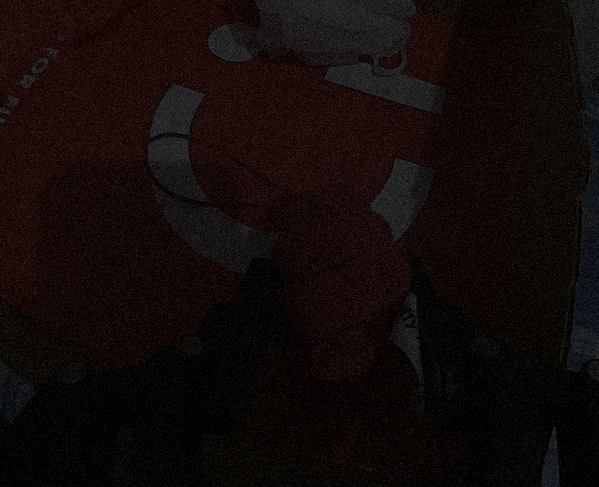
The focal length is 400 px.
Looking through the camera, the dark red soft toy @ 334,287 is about 10.2 centimetres away.
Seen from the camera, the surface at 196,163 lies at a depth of 17.4 centimetres.
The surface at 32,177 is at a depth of 16.8 centimetres.
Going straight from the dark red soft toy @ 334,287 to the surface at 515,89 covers 13.9 centimetres.
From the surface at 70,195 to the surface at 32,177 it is 3.0 centimetres.
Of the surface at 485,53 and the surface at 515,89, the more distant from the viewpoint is the surface at 485,53.
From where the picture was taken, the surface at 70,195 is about 16.6 centimetres away.
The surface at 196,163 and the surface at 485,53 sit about 17.3 centimetres from each other.
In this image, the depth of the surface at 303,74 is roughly 19.5 centimetres.
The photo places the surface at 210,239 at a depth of 16.3 centimetres.
